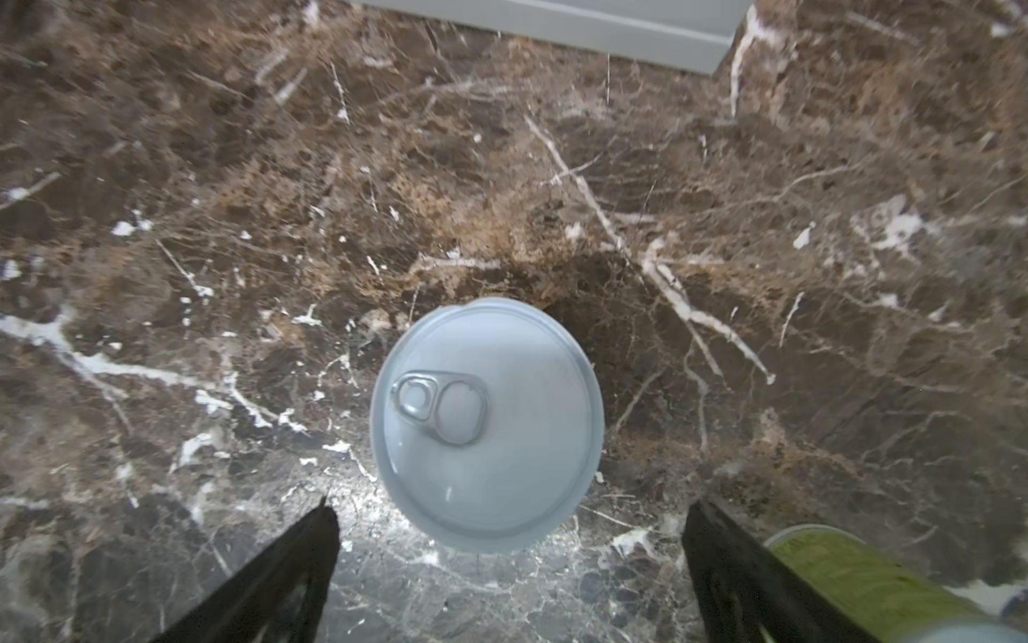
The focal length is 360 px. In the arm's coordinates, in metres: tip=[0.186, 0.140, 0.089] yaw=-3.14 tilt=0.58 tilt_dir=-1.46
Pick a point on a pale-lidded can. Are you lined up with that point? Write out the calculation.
Pale-lidded can: at (486, 422)
Going straight down, the gripper lands at: (515, 491)
Error right in the picture ≈ -0.009 m
Error up in the picture ≈ 0.020 m
Picture right, in the arm's axes = (cos(yaw), sin(yaw)) = (cos(-3.14), sin(-3.14)) = (-1.000, -0.002)
Picture up, in the arm's axes = (-sin(yaw), cos(yaw)) = (0.002, -1.000)
Move = error right × picture right + error up × picture up = -0.009 × (-1.000, -0.002) + 0.020 × (0.002, -1.000) = (0.009, -0.020) m
Goal = tip + move = (0.186, 0.140) + (0.009, -0.020) = (0.195, 0.120) m
Distance to move = √(0.009² + (-0.020)²) = 0.022 m
Lined up (within 0.02 m)? 0.022 ≥ 0.02, so no
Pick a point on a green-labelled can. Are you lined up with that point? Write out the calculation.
Green-labelled can: at (851, 574)
Going straight down, the gripper lands at: (515, 491)
Error right in the picture ≈ 0.126 m
Error up in the picture ≈ -0.037 m
Picture right, in the arm's axes = (cos(yaw), sin(yaw)) = (cos(-3.14), sin(-3.14)) = (-1.000, -0.002)
Picture up, in the arm's axes = (-sin(yaw), cos(yaw)) = (0.002, -1.000)
Move = error right × picture right + error up × picture up = 0.126 × (-1.000, -0.002) + (-0.037) × (0.002, -1.000) = (-0.126, 0.037) m
Goal = tip + move = (0.186, 0.140) + (-0.126, 0.037) = (0.060, 0.177) m
Distance to move = √((-0.126)² + 0.037²) = 0.131 m
Lined up (within 0.02 m)? 0.131 ≥ 0.02, so no
